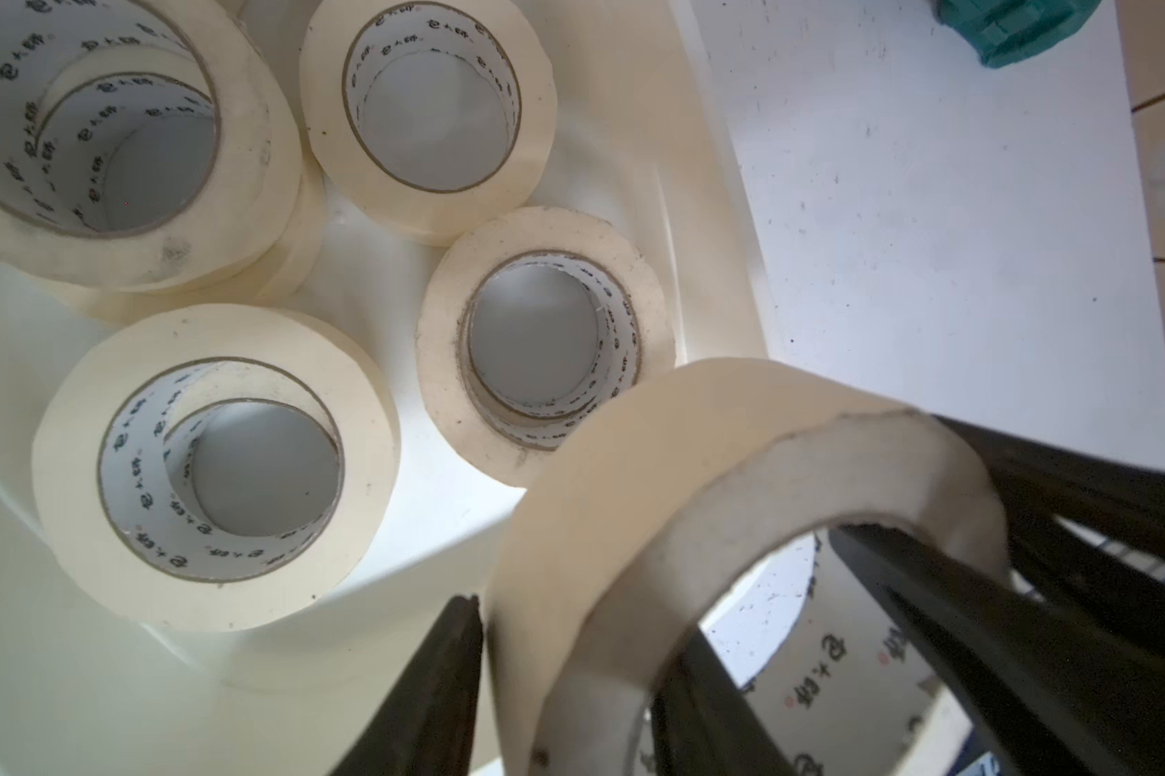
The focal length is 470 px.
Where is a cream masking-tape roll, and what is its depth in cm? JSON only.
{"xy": [429, 97], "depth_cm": 24.6}
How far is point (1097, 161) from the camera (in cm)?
37.1
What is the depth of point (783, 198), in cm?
30.3
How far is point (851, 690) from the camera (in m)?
0.12
